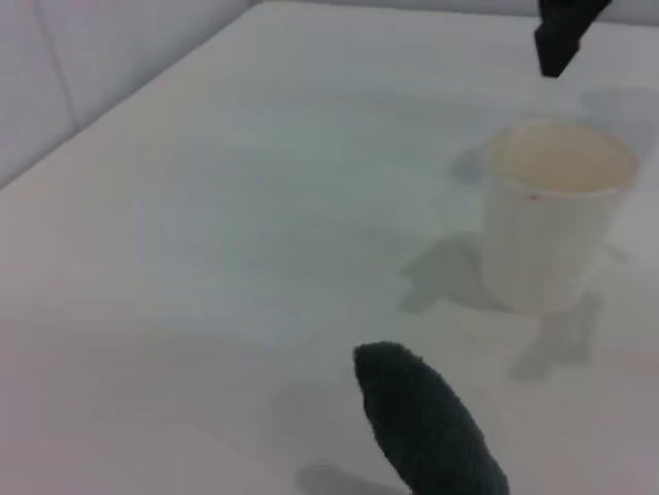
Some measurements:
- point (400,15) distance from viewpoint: 74.0 cm.
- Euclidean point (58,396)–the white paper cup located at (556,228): 24.4 cm.
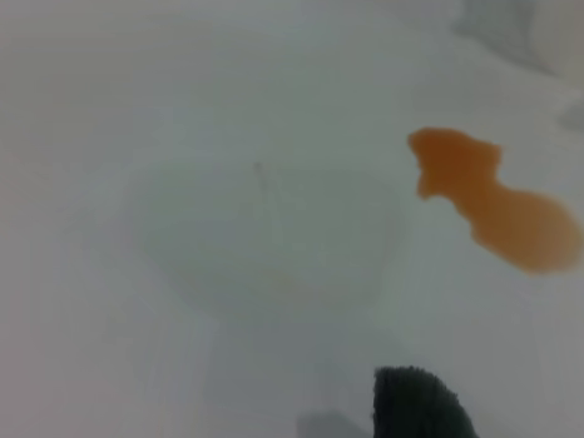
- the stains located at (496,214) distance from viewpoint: 29.7 cm.
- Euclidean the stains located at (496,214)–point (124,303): 14.6 cm.
